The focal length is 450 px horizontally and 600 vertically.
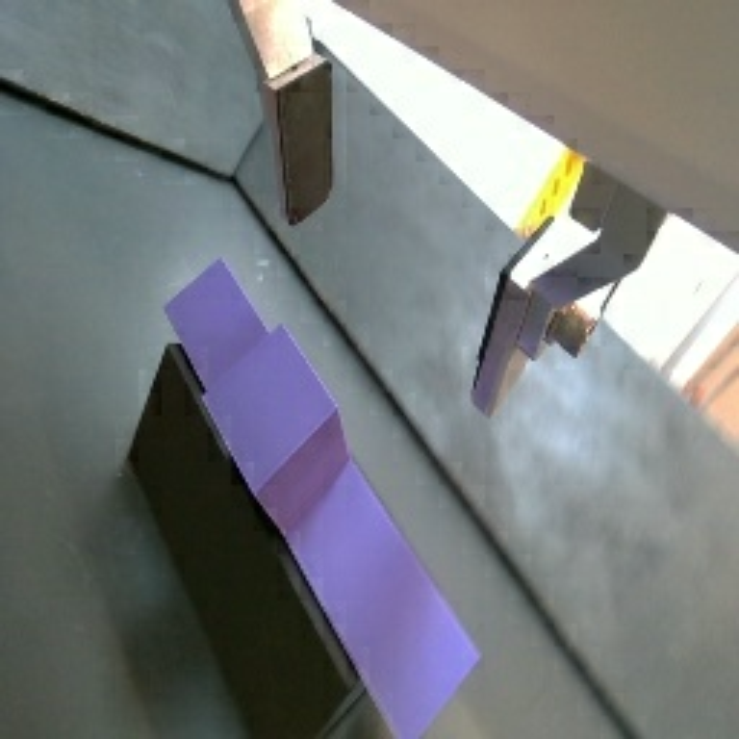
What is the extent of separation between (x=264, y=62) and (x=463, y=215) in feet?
1.211

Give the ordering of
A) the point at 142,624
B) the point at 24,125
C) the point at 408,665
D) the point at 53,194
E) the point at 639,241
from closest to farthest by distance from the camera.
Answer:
the point at 639,241
the point at 408,665
the point at 142,624
the point at 53,194
the point at 24,125

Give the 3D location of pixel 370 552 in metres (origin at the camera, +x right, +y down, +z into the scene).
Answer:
(0.003, 0.044, 0.148)

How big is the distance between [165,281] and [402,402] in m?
0.200

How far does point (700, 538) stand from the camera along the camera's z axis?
1.098ft

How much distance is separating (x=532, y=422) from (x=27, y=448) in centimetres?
34.0

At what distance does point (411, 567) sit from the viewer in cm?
14.6

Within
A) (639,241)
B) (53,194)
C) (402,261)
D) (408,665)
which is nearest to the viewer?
(639,241)

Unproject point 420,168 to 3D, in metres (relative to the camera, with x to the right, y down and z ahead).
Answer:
(0.064, -0.165, 0.487)

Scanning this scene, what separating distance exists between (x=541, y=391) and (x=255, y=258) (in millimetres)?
271

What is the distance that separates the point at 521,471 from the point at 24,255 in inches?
13.71

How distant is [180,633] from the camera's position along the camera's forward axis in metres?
0.166

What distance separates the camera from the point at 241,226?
44.5 cm

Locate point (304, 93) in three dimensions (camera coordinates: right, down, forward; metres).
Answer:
(-0.016, -0.058, 0.125)

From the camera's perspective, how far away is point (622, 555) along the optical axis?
1.091 ft

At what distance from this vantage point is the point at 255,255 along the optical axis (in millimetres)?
423

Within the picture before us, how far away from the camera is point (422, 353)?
0.407 m

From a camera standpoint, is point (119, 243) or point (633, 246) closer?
point (633, 246)

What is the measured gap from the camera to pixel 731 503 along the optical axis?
0.342m

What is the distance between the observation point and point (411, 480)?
1.104 ft

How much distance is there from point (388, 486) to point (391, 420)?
72 millimetres

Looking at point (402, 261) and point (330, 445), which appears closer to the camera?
point (330, 445)

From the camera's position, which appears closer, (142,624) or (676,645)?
(142,624)
